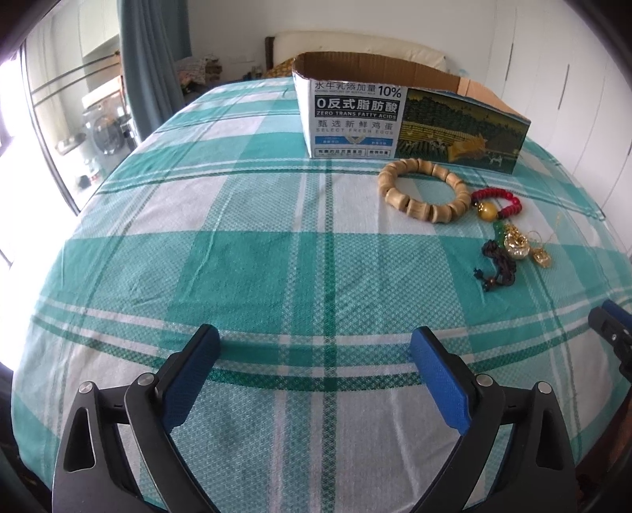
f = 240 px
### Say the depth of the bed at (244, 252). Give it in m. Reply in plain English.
The range from the camera to the bed at (244, 252) is 0.148 metres.

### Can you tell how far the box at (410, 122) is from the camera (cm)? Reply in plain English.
From where the picture was taken, the box at (410, 122) is about 19.1 centimetres away.

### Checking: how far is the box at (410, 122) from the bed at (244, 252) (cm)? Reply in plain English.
In the real scene, the box at (410, 122) and the bed at (244, 252) are separated by 18.9 centimetres, point to point.

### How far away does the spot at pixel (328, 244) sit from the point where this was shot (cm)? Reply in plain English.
Along the camera's viewing axis, the spot at pixel (328, 244) is 15.2 centimetres out.

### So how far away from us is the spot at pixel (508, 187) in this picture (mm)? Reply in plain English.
From the lens, the spot at pixel (508, 187) is about 212 millimetres away.

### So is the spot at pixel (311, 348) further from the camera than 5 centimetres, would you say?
Yes.

